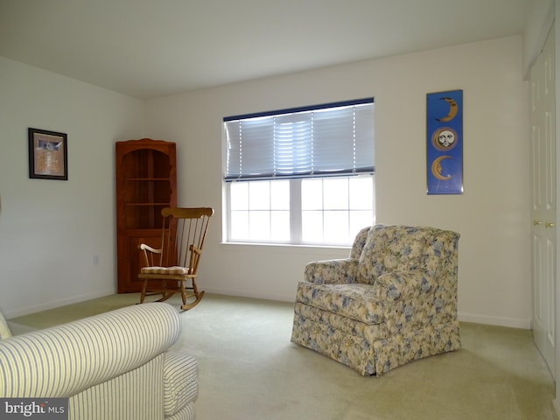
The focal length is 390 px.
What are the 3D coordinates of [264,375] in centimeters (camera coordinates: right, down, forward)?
(-9, 100, 236)

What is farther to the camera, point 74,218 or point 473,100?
point 74,218

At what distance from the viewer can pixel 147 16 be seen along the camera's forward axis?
295 cm

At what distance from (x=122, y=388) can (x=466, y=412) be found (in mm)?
1651

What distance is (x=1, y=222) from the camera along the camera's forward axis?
3637mm

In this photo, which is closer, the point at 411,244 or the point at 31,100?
the point at 411,244

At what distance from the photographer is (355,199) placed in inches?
161

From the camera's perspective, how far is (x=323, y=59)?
151 inches

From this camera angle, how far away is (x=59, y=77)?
13.7 ft

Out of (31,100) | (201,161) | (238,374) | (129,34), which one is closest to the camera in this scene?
(238,374)

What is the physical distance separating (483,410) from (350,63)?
320 centimetres

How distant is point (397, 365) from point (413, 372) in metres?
0.10

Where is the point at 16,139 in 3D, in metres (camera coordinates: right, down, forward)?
(-2.54, -0.68, 3.77)

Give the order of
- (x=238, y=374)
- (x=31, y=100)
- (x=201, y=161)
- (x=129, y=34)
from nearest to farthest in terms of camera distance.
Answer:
(x=238, y=374) → (x=129, y=34) → (x=31, y=100) → (x=201, y=161)

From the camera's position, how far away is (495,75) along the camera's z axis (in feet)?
11.0

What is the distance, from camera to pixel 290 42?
3.43m

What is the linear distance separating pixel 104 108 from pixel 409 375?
430 cm

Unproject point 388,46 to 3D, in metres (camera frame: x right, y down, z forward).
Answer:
(0.97, -1.47, 3.53)

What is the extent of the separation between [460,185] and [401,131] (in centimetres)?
74

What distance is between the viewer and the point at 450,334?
2.68 meters

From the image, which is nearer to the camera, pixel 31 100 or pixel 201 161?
pixel 31 100

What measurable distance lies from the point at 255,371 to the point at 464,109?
2.80 meters

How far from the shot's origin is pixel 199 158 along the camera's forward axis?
15.8ft
